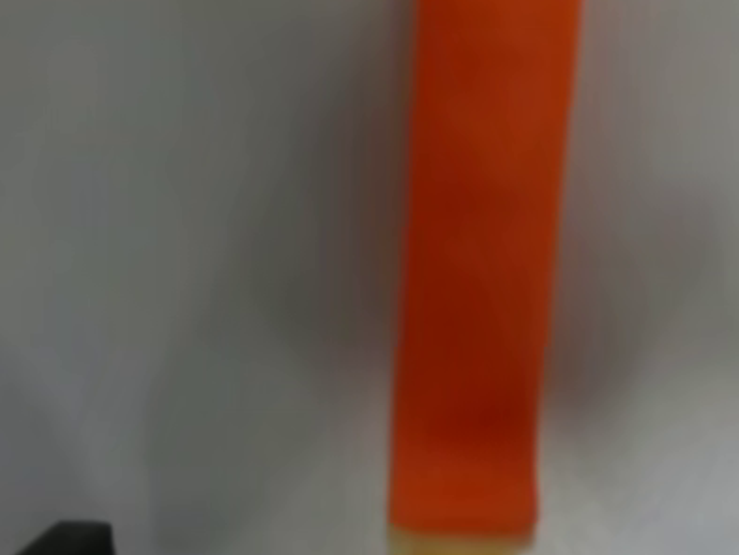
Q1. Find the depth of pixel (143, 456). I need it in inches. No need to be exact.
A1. 5 inches.

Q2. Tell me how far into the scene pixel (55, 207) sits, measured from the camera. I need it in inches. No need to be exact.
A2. 4 inches.

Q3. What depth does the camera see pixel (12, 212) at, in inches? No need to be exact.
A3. 4 inches.

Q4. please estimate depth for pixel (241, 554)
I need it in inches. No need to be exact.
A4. 5 inches.

